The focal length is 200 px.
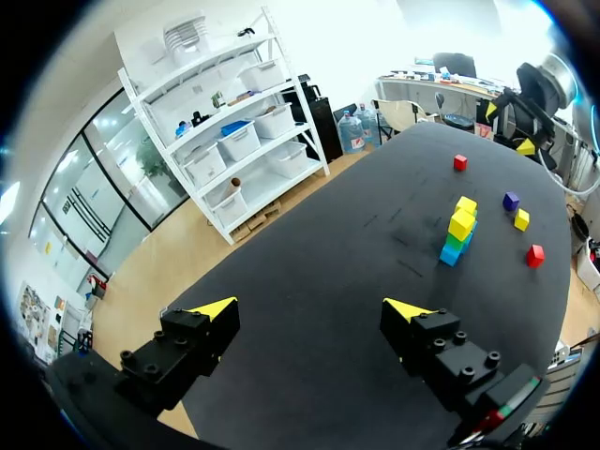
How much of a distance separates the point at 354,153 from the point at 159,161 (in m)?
2.640

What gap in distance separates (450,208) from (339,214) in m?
0.250

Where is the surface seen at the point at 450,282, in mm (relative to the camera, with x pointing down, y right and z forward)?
(86, 227, 248)

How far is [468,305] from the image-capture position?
0.694 ft

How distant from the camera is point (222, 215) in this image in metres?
1.493

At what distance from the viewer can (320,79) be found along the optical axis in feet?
5.734

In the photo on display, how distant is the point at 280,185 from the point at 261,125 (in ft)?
1.865

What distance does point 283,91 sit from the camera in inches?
61.66

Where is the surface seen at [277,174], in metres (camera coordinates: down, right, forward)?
(-0.522, -0.298, 1.840)

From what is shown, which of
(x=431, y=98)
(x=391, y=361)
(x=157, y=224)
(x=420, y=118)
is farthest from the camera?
(x=157, y=224)

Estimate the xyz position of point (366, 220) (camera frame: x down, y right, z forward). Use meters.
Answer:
(-0.017, 0.118, 0.394)

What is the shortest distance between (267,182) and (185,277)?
1199 millimetres

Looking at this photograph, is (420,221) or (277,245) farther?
(277,245)

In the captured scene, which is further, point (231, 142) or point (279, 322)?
point (231, 142)

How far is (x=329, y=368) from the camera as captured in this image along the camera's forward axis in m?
0.227

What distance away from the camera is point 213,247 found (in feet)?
5.580

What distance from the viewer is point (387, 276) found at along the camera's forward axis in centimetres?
29.9

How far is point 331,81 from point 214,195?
5.937 feet

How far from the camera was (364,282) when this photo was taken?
0.305 meters

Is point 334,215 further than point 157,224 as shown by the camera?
No

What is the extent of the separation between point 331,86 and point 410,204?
2.181 meters

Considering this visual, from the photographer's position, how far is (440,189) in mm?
385

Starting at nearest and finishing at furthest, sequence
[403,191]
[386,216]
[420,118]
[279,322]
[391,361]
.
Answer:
[391,361] < [279,322] < [386,216] < [403,191] < [420,118]
